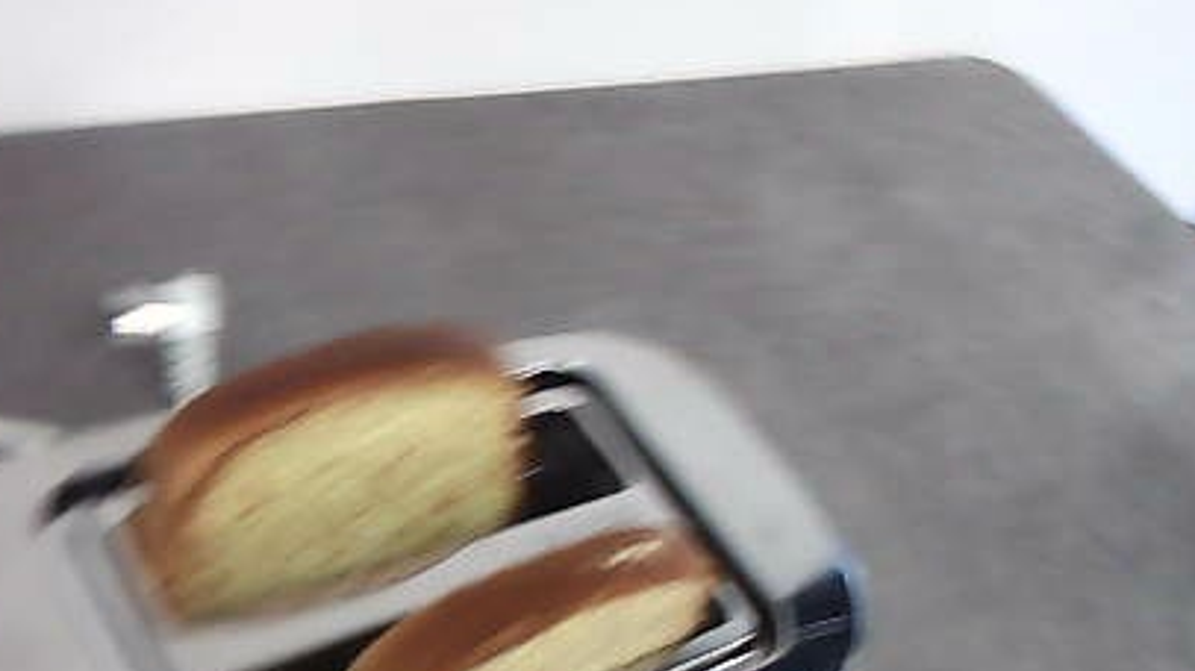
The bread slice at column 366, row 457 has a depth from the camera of 337mm.
